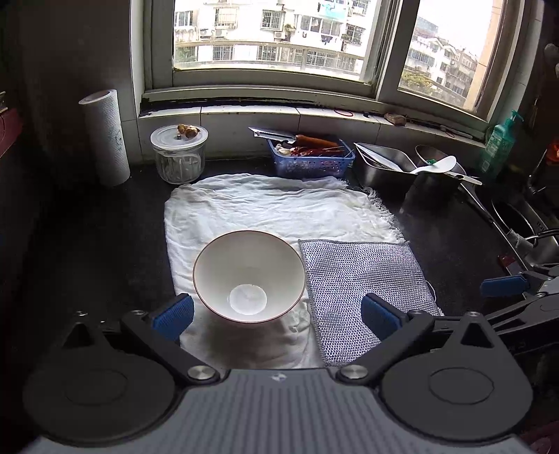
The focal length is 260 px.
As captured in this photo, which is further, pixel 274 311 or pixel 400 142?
pixel 400 142

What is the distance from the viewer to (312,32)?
0.470 metres

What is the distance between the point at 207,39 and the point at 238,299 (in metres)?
0.522

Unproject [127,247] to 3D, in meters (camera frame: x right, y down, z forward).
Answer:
(-0.216, 0.021, 0.336)

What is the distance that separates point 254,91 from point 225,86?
6.4 centimetres

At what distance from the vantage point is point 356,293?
32.9 centimetres

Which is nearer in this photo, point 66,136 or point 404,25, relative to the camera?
point 66,136

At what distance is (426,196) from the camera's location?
0.526 metres

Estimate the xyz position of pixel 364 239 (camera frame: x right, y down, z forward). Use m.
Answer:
(0.140, 0.011, 0.402)

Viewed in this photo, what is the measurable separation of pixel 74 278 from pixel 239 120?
1.326 ft

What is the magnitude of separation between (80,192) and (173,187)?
20.2cm

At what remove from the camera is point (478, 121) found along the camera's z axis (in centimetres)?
63.4

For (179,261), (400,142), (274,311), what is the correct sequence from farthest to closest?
(400,142), (179,261), (274,311)

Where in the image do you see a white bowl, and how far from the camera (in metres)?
(248, 276), 0.300 metres

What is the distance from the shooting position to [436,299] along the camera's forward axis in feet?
1.084

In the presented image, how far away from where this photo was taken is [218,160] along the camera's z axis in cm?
51.4

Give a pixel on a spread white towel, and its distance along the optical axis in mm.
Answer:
[266,210], 422 mm

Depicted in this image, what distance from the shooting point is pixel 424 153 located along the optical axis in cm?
56.4

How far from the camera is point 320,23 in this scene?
1.498ft
